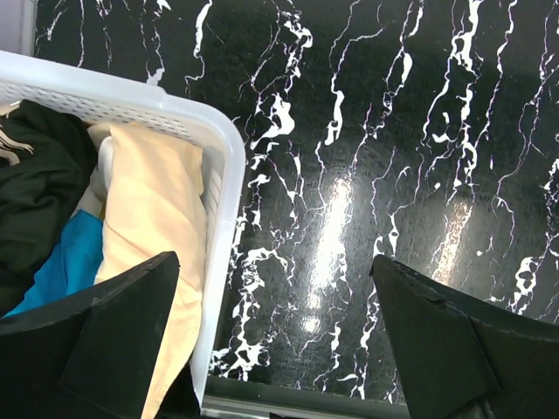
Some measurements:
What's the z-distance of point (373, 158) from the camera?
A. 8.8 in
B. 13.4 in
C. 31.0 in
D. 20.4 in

B

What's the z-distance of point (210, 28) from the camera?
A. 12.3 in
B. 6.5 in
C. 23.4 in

A

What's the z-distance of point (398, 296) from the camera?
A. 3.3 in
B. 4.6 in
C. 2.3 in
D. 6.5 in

B

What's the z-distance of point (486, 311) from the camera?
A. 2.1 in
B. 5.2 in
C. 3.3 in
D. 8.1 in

C

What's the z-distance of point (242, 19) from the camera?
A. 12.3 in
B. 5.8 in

A

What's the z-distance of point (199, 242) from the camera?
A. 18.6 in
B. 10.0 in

B

